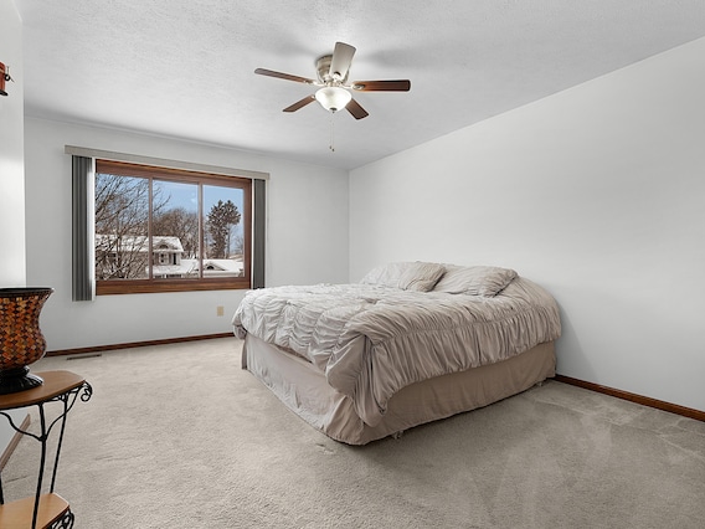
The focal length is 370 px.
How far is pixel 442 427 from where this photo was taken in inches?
90.8

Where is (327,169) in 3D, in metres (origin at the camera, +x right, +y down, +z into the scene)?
(-0.39, -1.47, 5.81)

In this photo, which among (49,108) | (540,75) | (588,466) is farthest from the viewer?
(49,108)

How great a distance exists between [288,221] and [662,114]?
4288 mm

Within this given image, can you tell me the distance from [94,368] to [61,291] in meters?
1.08

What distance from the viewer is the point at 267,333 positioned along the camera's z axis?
294 centimetres

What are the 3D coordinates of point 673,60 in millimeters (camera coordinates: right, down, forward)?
(2200, -1400, 2492)

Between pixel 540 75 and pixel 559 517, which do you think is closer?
pixel 559 517

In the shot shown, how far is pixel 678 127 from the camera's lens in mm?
2474

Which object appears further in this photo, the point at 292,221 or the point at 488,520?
the point at 292,221

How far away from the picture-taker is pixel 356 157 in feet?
17.3

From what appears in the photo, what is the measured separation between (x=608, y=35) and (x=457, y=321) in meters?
2.09

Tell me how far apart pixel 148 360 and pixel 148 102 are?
250 centimetres

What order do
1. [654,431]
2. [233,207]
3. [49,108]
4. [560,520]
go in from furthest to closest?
[233,207], [49,108], [654,431], [560,520]

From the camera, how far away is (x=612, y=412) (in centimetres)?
251

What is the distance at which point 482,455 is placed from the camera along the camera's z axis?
197cm

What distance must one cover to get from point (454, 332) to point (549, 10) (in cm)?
199

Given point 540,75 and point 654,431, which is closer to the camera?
point 654,431

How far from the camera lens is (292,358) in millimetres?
2690

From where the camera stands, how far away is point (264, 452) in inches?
80.6

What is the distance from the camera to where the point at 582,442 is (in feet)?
6.89

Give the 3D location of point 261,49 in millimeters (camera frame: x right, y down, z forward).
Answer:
(-625, -1483, 2601)

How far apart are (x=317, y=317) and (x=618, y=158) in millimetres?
2548
